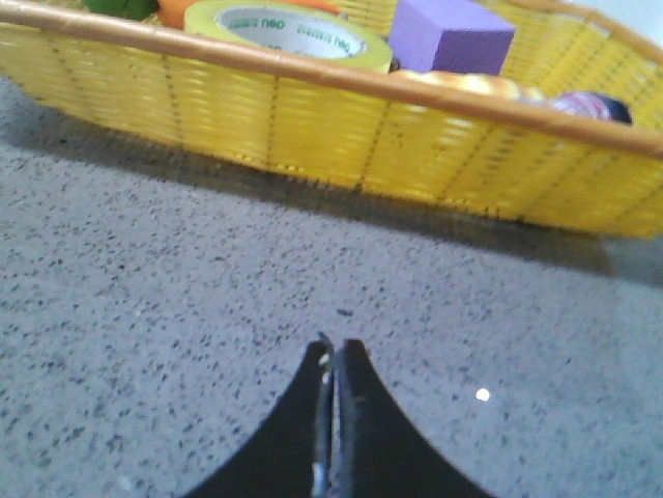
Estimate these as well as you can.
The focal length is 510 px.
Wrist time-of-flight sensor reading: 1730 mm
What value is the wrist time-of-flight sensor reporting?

The wrist time-of-flight sensor reads 1730 mm.

How deep is the purple block located at [450, 36] relative to the fingertips, in the gripper's pointing direction?

25.7 cm

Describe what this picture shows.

A basket holding a roll of tape, a block and other items sits on a speckled surface, with a dark gripper in the foreground.

Must the end effector translate rightward to align with the purple block located at [450, 36]?

yes

For alignment with the tape located at [290, 32], how should the TCP move sideways and vertically in the tool frame?

left: 2.5 cm; up: 7.9 cm

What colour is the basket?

The basket is yellow with a brownish-orange rim.

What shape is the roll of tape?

Round, like a ring

